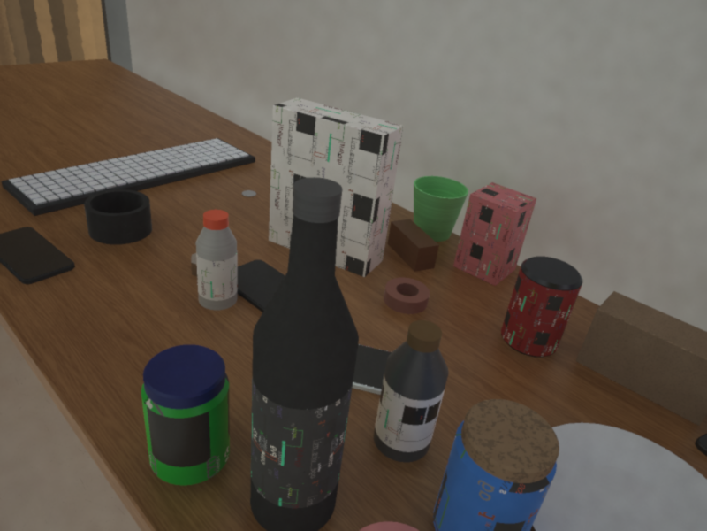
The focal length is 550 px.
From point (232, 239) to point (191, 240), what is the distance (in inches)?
7.91

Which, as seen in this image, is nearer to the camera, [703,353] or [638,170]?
[703,353]

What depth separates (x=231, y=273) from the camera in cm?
69.9

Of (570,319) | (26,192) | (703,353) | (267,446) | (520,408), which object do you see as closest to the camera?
(267,446)

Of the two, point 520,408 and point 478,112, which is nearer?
point 520,408

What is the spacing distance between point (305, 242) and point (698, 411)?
1.751 feet

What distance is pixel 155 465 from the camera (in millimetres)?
486

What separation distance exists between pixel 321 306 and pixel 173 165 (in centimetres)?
79.2

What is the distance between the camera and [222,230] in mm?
672

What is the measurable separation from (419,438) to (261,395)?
0.648 ft

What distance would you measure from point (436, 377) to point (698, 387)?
33.3 centimetres

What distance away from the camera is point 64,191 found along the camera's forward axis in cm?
91.7

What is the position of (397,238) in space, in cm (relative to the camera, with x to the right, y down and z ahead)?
(7.0, -4.3, 88.5)

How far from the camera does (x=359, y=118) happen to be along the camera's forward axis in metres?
0.763

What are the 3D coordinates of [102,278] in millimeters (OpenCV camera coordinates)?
(-339, 17, 749)

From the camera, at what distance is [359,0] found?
1.084 m

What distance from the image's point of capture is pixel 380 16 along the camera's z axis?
105.9cm

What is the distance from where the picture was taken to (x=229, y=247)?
0.679 meters

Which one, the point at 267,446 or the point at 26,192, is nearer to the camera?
the point at 267,446

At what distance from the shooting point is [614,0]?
0.767 m

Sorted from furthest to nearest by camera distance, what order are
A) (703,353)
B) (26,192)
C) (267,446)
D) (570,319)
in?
1. (26,192)
2. (570,319)
3. (703,353)
4. (267,446)

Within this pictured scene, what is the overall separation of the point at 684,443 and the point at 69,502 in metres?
1.171

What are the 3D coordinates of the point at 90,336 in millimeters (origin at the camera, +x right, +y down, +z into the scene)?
(-307, 83, 647)
